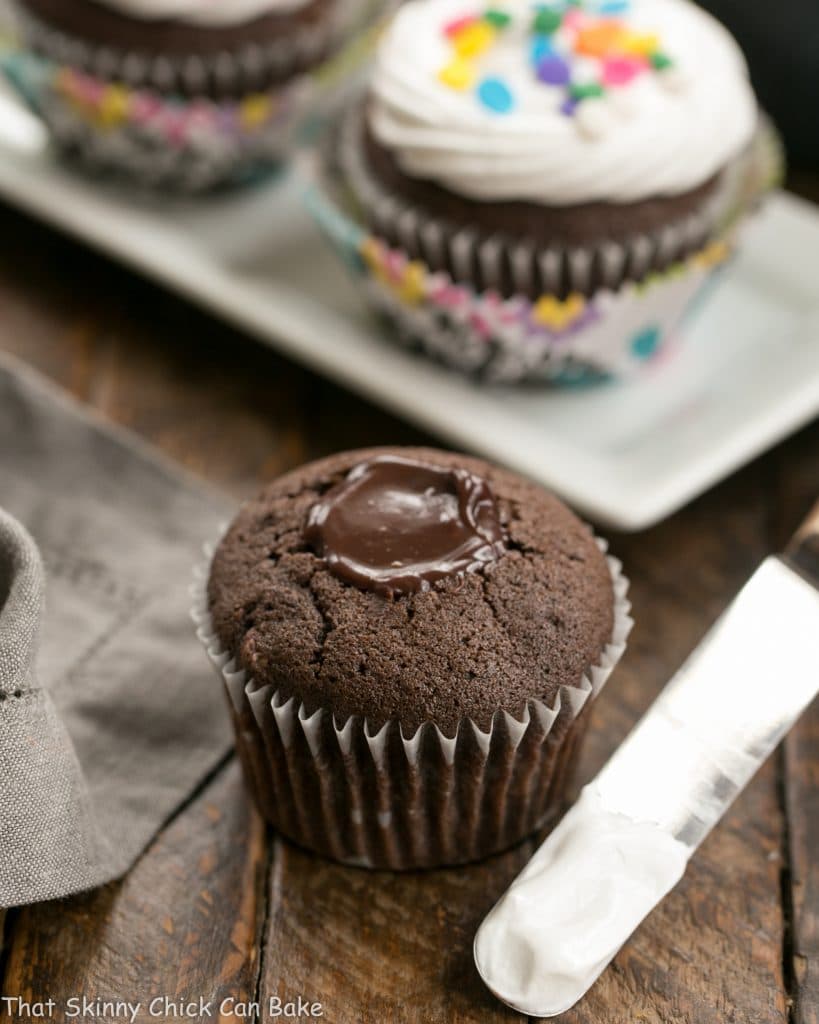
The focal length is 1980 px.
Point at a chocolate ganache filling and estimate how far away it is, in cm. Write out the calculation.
Location: (405, 524)
Edge pixels: (305, 530), (500, 522)
Apparent span = √((500 - 305)² + (530 - 522)²) = 195 px
Real span ≈ 3.1 cm
Depth = focal length × real span / apparent span = 1980 × 3.1 / 195 = 31.5 cm
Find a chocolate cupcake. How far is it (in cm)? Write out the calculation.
Location: (410, 651)
Edge pixels: (394, 452), (425, 866)
Apparent span = √((425 - 394)² + (866 - 452)²) = 415 px
Real span ≈ 6.6 cm
Depth = focal length × real span / apparent span = 1980 × 6.6 / 415 = 31.5 cm
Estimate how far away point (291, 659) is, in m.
0.310
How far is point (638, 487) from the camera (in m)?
0.385
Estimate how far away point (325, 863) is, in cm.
33.3
